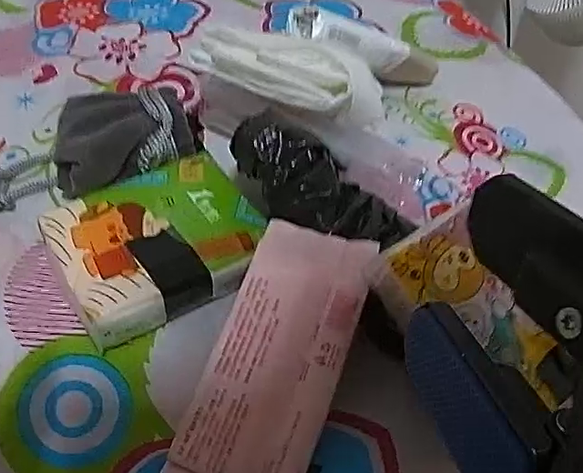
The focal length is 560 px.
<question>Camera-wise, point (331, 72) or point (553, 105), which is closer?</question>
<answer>point (331, 72)</answer>
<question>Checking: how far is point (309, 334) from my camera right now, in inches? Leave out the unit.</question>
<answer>6.7</answer>
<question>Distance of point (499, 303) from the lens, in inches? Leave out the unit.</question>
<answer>6.3</answer>
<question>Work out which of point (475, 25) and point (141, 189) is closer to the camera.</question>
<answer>point (141, 189)</answer>
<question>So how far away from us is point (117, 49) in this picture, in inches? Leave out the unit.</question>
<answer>11.9</answer>
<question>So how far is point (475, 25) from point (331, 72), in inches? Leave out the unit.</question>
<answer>8.6</answer>
